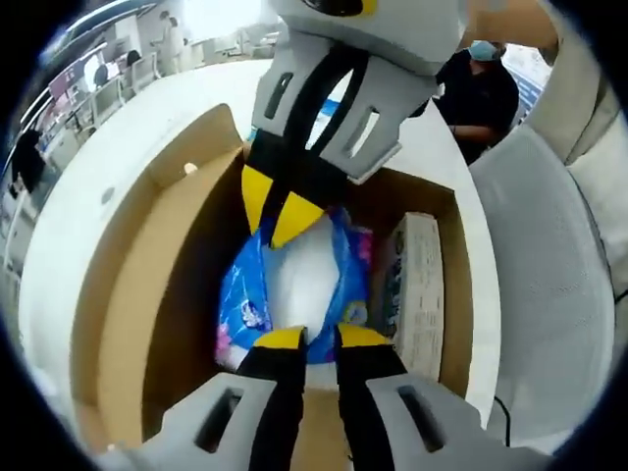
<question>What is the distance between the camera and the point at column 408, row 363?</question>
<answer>9 centimetres.</answer>
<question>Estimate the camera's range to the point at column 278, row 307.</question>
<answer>12 centimetres.</answer>
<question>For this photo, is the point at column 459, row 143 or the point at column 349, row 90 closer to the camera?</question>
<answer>The point at column 349, row 90.</answer>
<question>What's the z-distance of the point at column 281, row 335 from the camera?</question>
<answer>9 centimetres.</answer>
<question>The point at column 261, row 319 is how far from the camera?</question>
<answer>11 centimetres.</answer>
